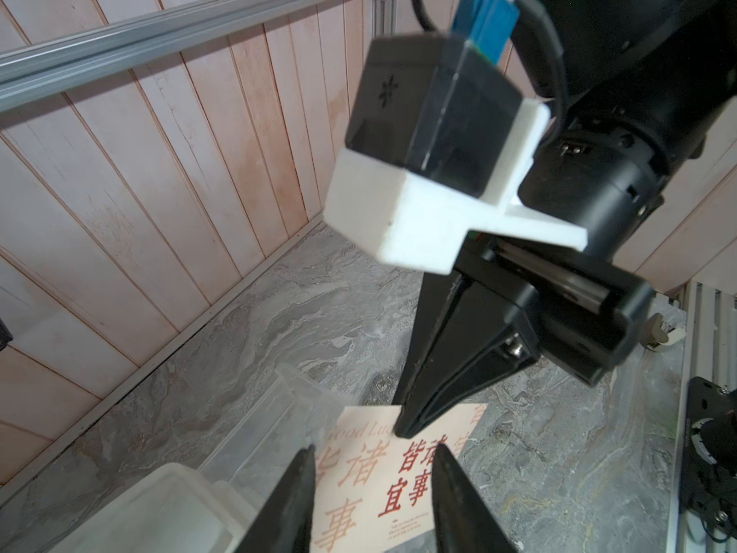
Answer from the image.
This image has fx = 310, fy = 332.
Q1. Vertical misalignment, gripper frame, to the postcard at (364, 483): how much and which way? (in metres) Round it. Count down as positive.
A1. 0.04

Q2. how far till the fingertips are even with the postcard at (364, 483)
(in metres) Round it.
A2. 0.02

